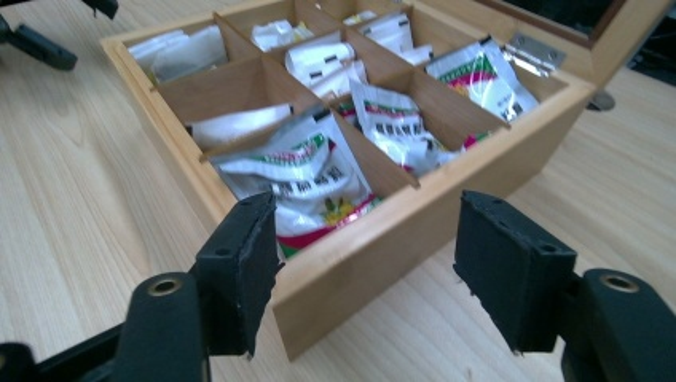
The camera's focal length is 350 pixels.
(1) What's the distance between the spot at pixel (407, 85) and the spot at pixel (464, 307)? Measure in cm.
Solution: Around 13.9 centimeters.
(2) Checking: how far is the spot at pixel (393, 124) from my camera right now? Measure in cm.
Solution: The depth is 20.3 centimeters.
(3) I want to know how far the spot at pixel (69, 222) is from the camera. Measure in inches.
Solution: 8.9 inches from the camera.
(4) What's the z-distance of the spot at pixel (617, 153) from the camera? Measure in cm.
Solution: Estimated at 28.2 centimeters.
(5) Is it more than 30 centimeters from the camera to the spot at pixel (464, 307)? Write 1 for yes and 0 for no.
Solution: 0
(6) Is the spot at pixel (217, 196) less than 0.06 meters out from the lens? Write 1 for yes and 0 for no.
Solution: 0
